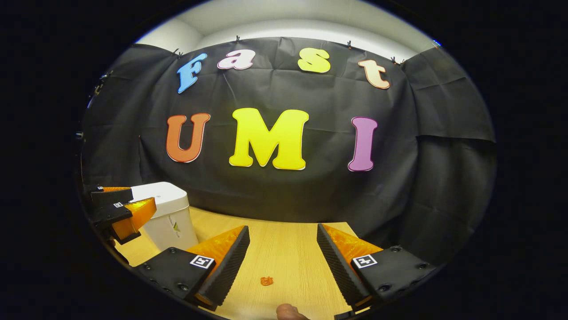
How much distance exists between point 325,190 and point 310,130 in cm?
31.8

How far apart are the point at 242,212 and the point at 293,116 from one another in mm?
594

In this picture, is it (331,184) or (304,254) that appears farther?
(331,184)

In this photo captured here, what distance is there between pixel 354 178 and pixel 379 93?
0.58 m

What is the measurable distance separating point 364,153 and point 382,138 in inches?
6.14

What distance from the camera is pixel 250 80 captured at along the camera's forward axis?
586 mm

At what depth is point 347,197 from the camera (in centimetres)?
64.3

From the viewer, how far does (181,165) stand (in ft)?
2.07

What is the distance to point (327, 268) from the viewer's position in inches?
14.46

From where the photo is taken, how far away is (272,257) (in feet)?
1.41

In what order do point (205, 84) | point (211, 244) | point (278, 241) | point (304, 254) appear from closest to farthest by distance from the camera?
1. point (211, 244)
2. point (304, 254)
3. point (278, 241)
4. point (205, 84)

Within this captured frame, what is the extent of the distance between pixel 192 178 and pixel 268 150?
45.2cm

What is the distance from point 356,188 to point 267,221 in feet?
1.62

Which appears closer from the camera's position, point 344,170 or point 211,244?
point 211,244

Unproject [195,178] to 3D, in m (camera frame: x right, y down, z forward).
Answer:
(-0.467, 0.086, 0.638)

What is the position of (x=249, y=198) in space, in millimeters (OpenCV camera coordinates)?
(-171, 187, 648)

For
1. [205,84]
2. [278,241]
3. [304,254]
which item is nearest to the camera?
[304,254]

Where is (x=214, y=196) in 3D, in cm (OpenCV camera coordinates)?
(-36.2, 18.5, 65.2)

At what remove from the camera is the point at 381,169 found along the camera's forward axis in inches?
24.26

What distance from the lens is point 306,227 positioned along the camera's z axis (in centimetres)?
65.8

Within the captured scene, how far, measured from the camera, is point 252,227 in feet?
2.03

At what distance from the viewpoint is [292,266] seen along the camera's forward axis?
386 mm

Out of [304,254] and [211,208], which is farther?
[211,208]
